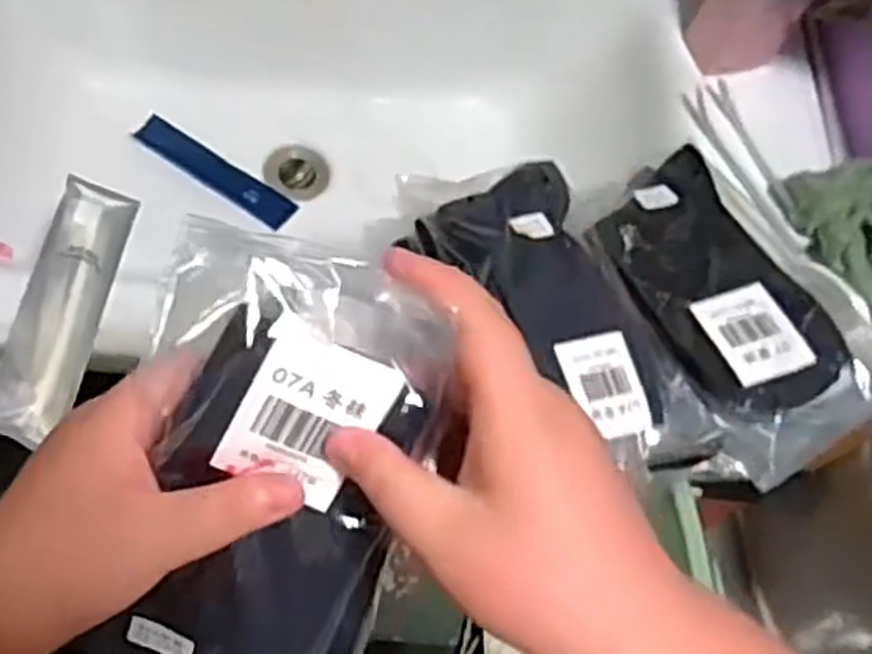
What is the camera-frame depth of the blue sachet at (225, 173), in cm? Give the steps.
Edges: (142, 125), (289, 219)
Actual span parallel to the image plane ≈ 15.6 cm
Span in the image = √((289 - 142)² + (219 - 125)²) = 174 px
Focal length ≈ 950 px
Depth = focal length × actual span / span in the image = 950 × 15.6 / 174 = 85.2 cm
